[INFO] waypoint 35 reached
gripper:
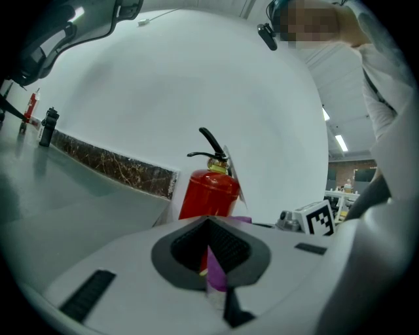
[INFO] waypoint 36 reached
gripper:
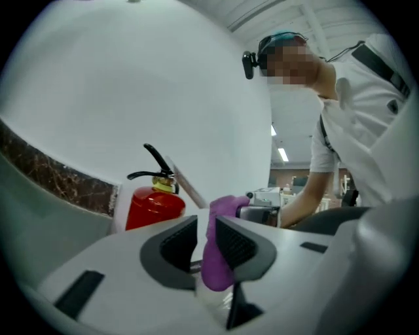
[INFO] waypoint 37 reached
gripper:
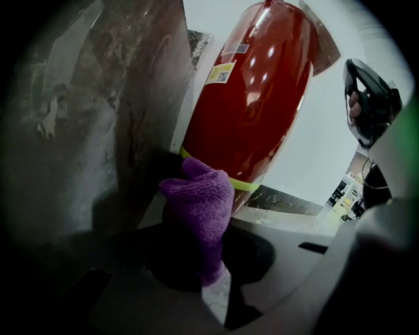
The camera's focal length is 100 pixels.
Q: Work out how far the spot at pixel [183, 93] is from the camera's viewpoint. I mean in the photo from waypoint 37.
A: It's roughly 14.5 centimeters from the lens.
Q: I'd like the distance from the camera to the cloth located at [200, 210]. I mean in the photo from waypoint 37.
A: The cloth located at [200, 210] sits about 7.4 centimeters away.
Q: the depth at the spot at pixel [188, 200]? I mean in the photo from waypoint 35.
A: The depth is 21.0 centimeters.
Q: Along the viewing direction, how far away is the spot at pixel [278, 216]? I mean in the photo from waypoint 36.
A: The camera is 17.9 centimeters from the spot at pixel [278, 216].
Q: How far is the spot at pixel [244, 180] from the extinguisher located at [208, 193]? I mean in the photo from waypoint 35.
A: My estimate is 21.2 centimeters.
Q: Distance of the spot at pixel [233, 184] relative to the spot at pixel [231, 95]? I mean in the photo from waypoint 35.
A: 37.1 centimeters
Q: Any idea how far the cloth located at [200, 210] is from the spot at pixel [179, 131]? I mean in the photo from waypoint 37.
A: They're about 16.4 centimeters apart.
